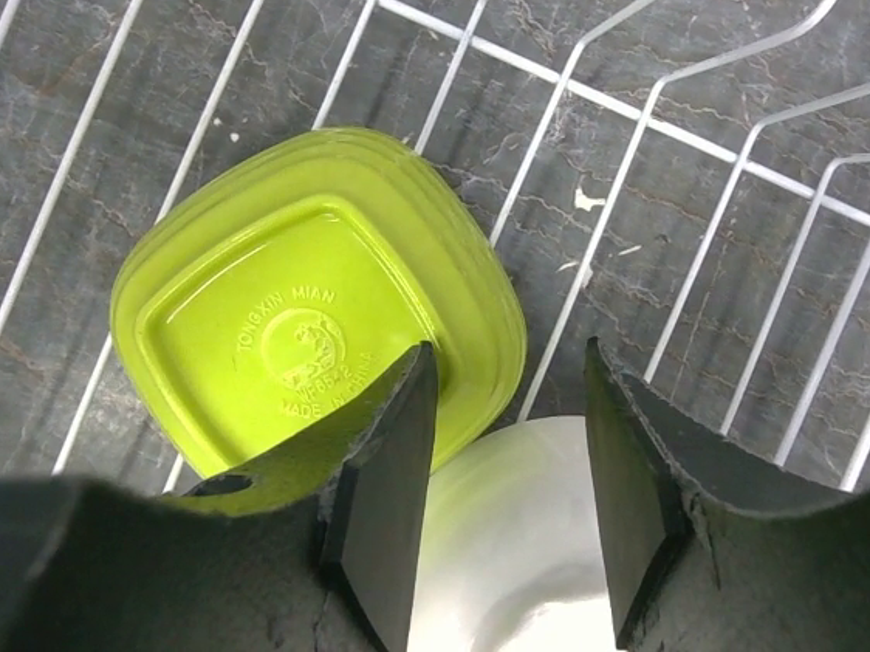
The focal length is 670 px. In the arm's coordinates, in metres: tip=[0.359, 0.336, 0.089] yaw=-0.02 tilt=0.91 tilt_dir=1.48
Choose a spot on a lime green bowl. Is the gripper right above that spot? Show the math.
Lime green bowl: pixel (321, 264)
Where the gripper would land: (504, 352)
Offset right in the image ≈ -0.041 m
Offset up in the image ≈ 0.020 m
Image right, in the arm's axes = (cos(yaw), sin(yaw)) = (cos(-0.02), sin(-0.02)) = (1.000, -0.020)
Image up, in the arm's axes = (-sin(yaw), cos(yaw)) = (0.020, 1.000)
Move = offset right × image right + offset up × image up = -0.041 × (1.000, -0.020) + 0.020 × (0.020, 1.000) = (-0.041, 0.021) m
Goal = tip + move = (0.359, 0.336) + (-0.041, 0.021) = (0.318, 0.357) m
Distance to move = √((-0.041)² + 0.021²) = 0.046 m
Lined up (within 0.02 m)? 0.046 ≥ 0.02, so no
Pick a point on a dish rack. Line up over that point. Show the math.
Dish rack: pixel (768, 175)
Where the gripper would land: (504, 352)
Offset right in the image ≈ 0.094 m
Offset up in the image ≈ 0.055 m
Image right, in the arm's axes = (cos(yaw), sin(yaw)) = (cos(-0.02), sin(-0.02)) = (1.000, -0.020)
Image up, in the arm's axes = (-sin(yaw), cos(yaw)) = (0.020, 1.000)
Move = offset right × image right + offset up × image up = 0.094 × (1.000, -0.020) + 0.055 × (0.020, 1.000) = (0.095, 0.053) m
Goal = tip + move = (0.359, 0.336) + (0.095, 0.053) = (0.454, 0.389) m
Distance to move = √(0.095² + 0.053²) = 0.109 m
Lined up before the move (within 0.02 m)? 0.109 ≥ 0.02, so no
